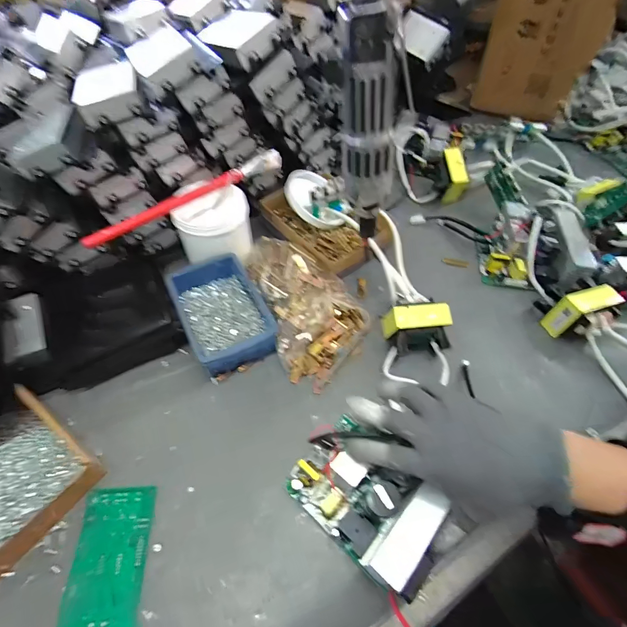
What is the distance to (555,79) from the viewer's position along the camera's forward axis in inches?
26.70

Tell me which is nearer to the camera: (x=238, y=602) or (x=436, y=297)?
(x=238, y=602)

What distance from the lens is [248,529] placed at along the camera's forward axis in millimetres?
329

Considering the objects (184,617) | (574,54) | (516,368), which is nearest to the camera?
(184,617)

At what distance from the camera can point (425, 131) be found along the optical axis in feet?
2.053

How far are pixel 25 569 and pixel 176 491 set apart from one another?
0.437 ft

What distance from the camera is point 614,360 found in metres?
0.425

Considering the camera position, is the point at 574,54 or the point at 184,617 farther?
the point at 574,54

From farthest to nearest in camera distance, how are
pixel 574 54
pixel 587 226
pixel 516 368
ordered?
pixel 574 54 → pixel 587 226 → pixel 516 368

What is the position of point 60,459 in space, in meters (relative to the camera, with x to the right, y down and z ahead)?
(-0.253, 0.146, 0.350)

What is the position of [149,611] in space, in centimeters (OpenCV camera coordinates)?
(-13.7, 24.8, 29.3)

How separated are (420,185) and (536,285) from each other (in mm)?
255

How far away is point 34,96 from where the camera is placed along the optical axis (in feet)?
1.418

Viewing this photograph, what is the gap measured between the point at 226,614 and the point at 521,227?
0.556 metres

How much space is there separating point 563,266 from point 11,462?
0.684m

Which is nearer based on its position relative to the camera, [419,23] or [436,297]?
[436,297]

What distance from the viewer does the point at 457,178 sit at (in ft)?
1.878

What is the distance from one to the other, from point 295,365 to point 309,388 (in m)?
0.031

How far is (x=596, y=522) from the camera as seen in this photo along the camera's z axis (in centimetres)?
27.8

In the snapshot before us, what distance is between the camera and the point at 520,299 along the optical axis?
48.5 centimetres

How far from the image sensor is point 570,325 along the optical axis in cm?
43.7

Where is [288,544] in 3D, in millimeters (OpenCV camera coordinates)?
(-23, 209, 324)

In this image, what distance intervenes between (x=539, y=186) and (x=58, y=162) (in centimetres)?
69.8
